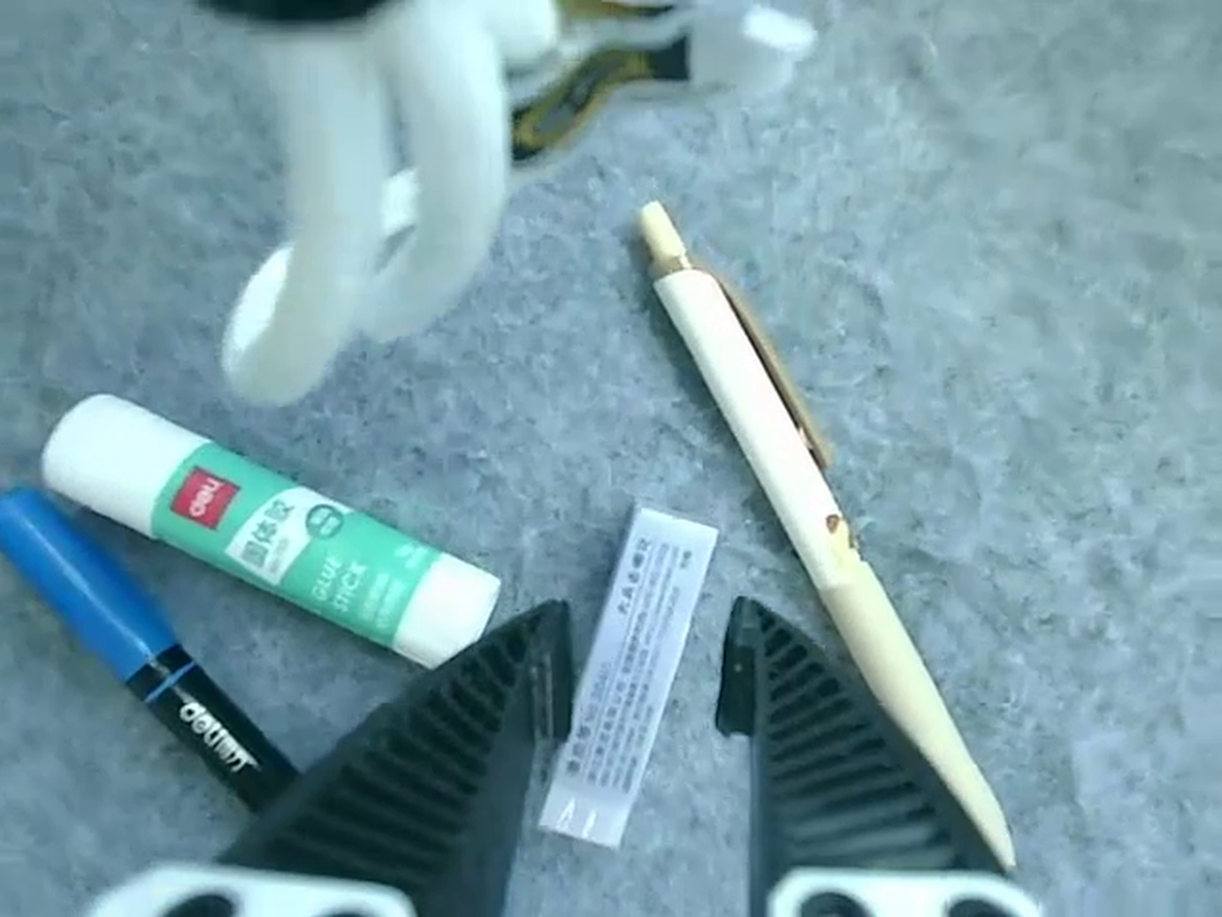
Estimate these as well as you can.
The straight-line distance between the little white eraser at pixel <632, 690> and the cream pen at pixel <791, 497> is 0.05 m.
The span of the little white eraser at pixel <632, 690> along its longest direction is 0.06 m.
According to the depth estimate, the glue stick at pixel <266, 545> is 0.15 m from the camera.
